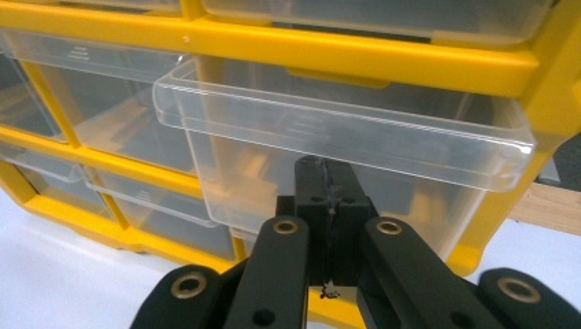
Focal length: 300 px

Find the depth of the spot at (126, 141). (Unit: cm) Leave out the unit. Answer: 18.9
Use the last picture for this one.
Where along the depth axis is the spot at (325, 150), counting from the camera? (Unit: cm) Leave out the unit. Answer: 8.5
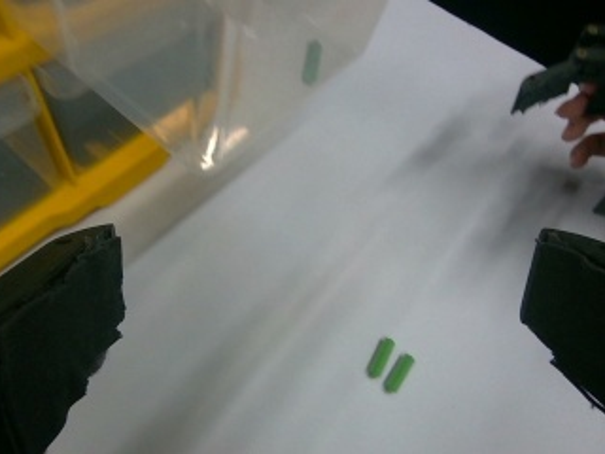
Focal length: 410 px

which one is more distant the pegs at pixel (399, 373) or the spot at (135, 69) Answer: pegs at pixel (399, 373)
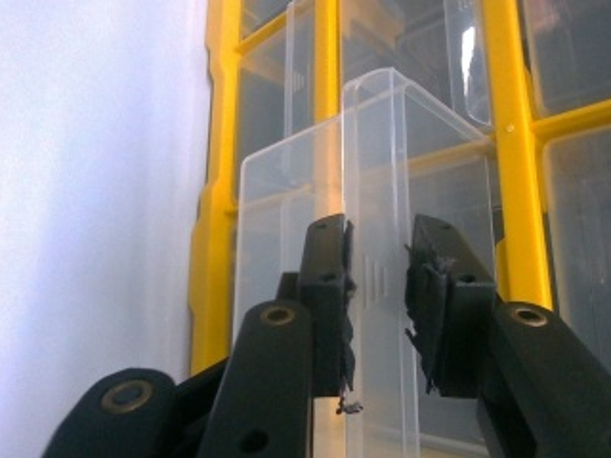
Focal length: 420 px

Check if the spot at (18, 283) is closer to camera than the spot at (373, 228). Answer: no
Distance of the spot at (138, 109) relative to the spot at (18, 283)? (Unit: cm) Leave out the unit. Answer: 12.2
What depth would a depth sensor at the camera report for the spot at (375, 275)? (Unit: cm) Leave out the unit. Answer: 9.1
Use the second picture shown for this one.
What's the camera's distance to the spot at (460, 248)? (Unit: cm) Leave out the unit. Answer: 30.2
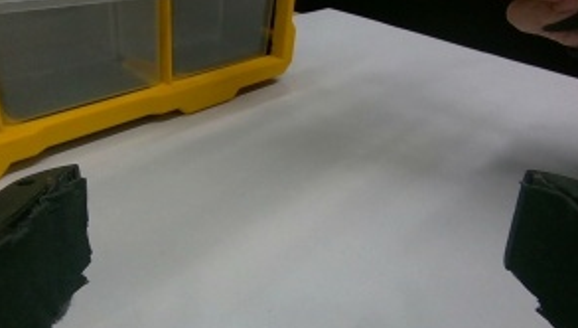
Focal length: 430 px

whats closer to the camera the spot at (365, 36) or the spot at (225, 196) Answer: spot at (225, 196)
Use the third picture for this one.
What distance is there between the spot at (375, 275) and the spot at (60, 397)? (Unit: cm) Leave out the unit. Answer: 20.5
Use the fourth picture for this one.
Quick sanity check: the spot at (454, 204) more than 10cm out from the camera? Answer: yes
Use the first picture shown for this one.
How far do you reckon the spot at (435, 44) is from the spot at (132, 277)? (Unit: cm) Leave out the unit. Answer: 28.7
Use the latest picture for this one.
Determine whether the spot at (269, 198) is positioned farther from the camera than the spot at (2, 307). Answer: yes
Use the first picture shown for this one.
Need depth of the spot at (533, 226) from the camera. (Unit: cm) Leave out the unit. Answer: 30.1
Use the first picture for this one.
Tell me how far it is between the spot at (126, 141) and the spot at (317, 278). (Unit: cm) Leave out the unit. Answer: 16.0
